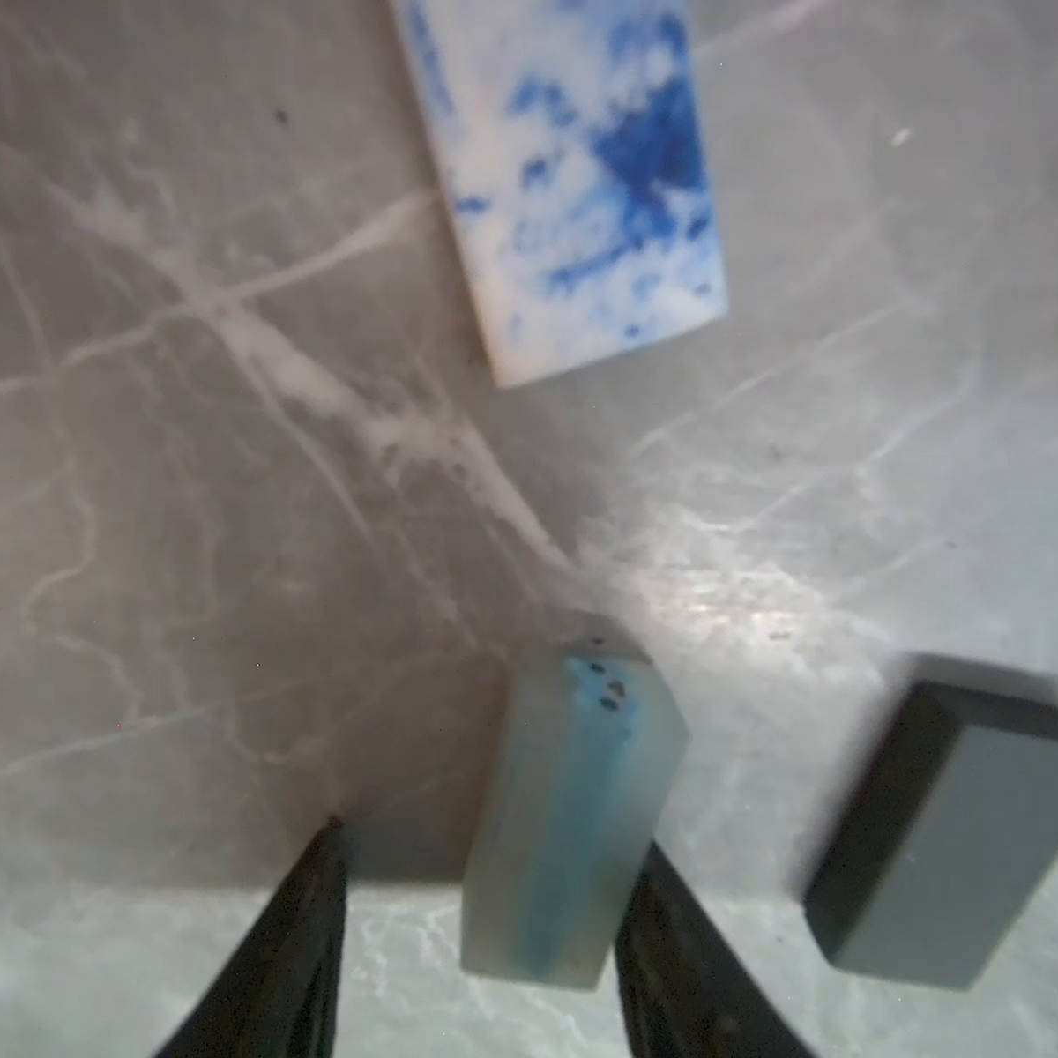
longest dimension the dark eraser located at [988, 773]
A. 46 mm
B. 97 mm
A
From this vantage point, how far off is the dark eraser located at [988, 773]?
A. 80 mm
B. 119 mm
A
